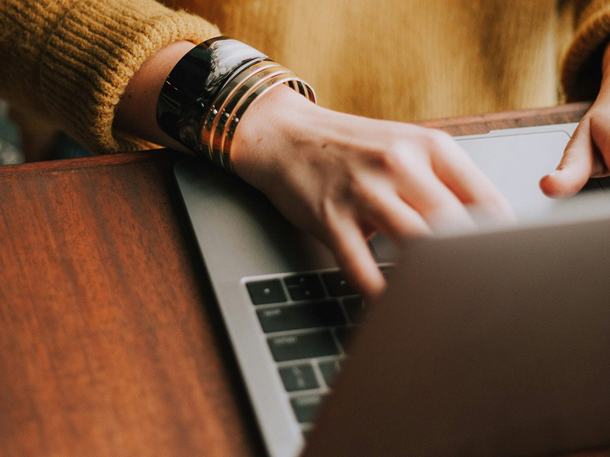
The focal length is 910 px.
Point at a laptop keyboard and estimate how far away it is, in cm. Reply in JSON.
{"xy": [306, 332], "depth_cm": 42.1}
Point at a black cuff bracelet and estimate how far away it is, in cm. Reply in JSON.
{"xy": [199, 86], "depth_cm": 50.8}
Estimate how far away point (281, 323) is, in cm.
42.3
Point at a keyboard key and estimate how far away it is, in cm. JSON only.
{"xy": [301, 317], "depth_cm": 42.6}
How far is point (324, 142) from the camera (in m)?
0.480
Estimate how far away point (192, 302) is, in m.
0.433
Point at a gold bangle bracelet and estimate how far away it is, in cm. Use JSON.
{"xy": [239, 103], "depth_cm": 50.1}
